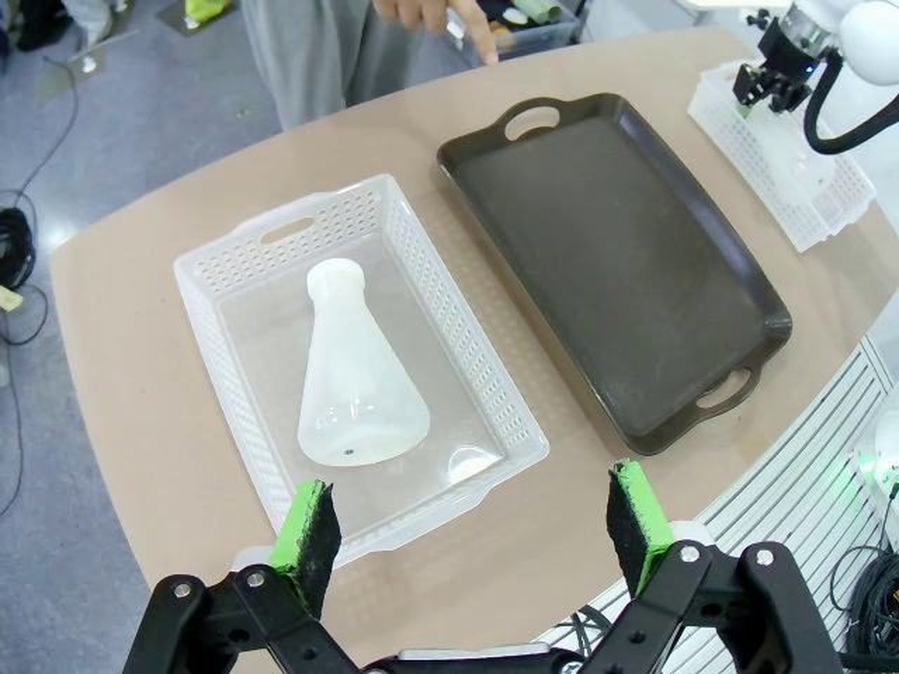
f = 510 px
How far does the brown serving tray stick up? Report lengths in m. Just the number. 0.028
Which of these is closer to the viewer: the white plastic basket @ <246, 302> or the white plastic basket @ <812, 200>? white plastic basket @ <246, 302>
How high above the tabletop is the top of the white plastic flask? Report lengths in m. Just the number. 0.097
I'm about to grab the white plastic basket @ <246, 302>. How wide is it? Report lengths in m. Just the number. 0.211
